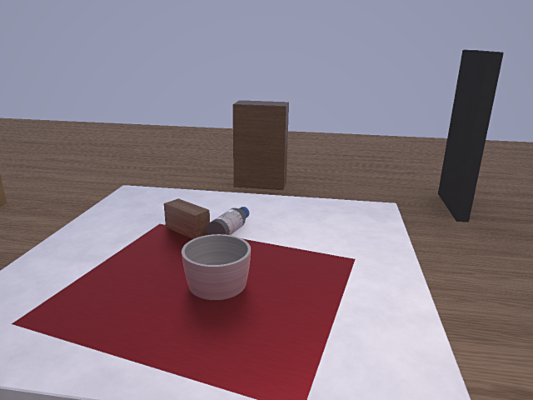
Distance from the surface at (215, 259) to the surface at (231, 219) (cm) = 15.1 centimetres
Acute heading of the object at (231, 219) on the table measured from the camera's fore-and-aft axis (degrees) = 26 deg
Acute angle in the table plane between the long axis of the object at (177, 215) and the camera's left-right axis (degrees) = 39 deg
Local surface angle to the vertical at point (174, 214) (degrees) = 0 deg
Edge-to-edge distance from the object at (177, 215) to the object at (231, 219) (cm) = 0.8 centimetres
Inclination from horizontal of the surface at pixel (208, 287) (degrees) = 81 deg
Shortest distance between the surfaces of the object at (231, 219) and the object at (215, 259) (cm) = 10.2 centimetres
